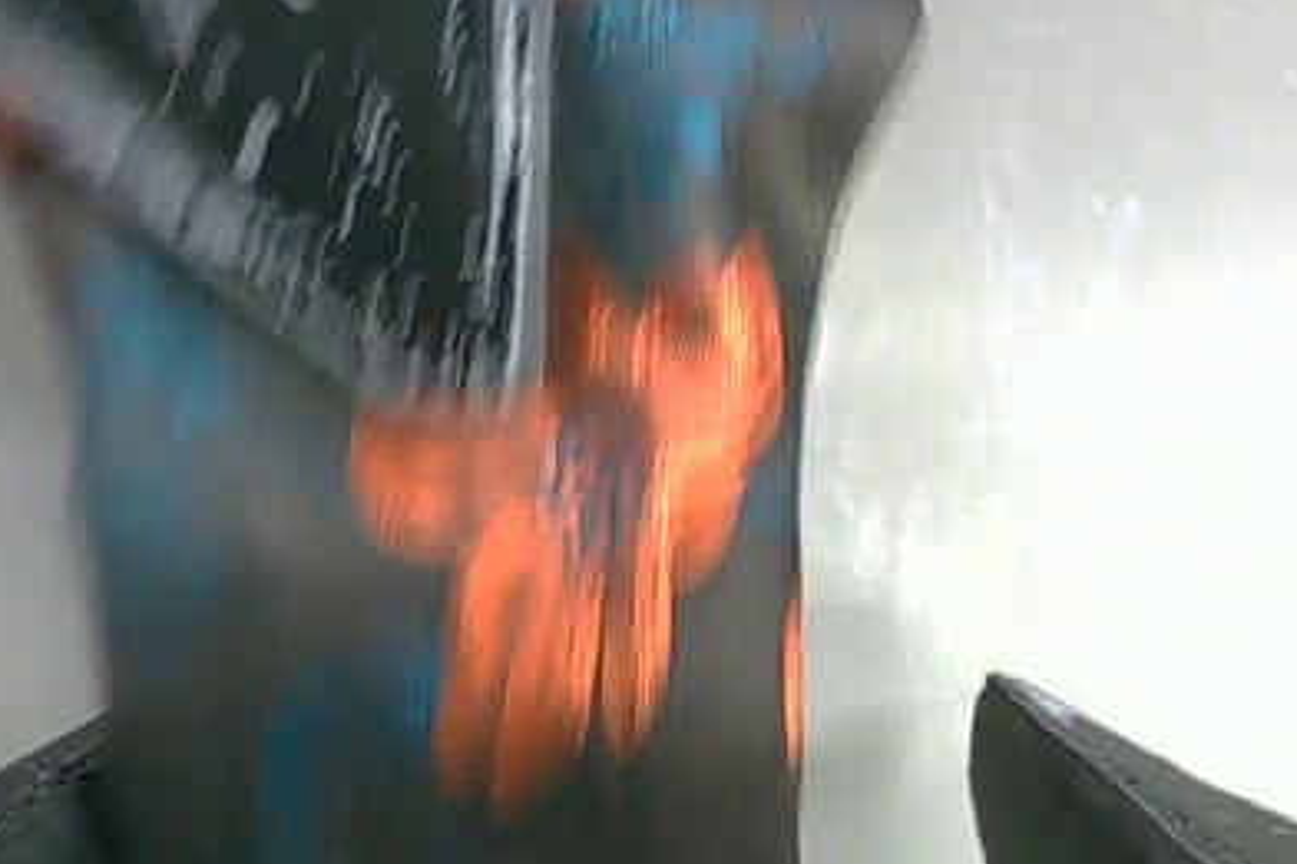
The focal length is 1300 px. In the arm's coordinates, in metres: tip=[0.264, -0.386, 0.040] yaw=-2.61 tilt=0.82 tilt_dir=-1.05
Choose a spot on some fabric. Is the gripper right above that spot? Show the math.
Fabric: pixel (448, 653)
Spot straight below the gripper: (587, 714)
Error right in the picture: about -0.011 m
Error up in the picture: about 0.012 m
Picture right, in the arm's axes = (cos(yaw), sin(yaw)) = (cos(-2.61), sin(-2.61)) = (-0.862, -0.507)
Picture up, in the arm's axes = (-sin(yaw), cos(yaw)) = (0.507, -0.862)
Move = error right * picture right + error up * picture up = -0.011 * (-0.862, -0.507) + 0.012 * (0.507, -0.862) = (0.016, -0.005) m
New position = tip + move = (0.264, -0.386) + (0.016, -0.005) = (0.280, -0.391) m
Length of the move = sqrt(0.016^2 + (-0.005)^2) = 0.017 m
Lined up (within 0.02 m)? 0.017 < 0.02, so yes
